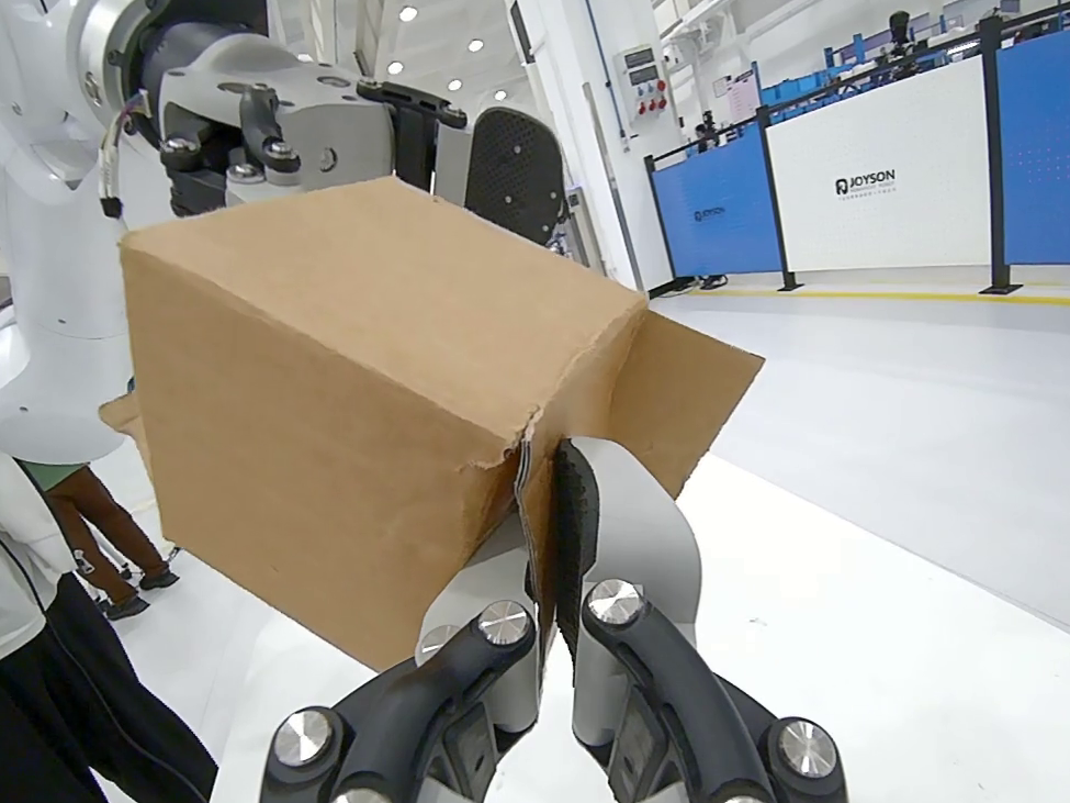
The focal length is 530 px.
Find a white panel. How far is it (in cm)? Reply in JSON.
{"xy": [869, 227], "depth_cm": 295.8}
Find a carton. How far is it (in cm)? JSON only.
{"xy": [341, 389], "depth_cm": 9.2}
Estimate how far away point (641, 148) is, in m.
4.028
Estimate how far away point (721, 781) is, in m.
0.061
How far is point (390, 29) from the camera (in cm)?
481.5
